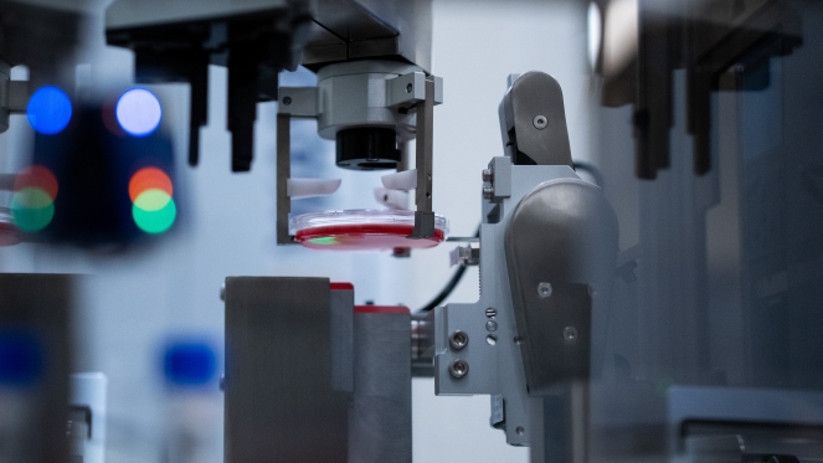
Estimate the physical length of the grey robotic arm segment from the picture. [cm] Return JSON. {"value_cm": 21.1}
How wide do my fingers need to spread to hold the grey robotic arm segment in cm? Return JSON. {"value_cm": 7.7}
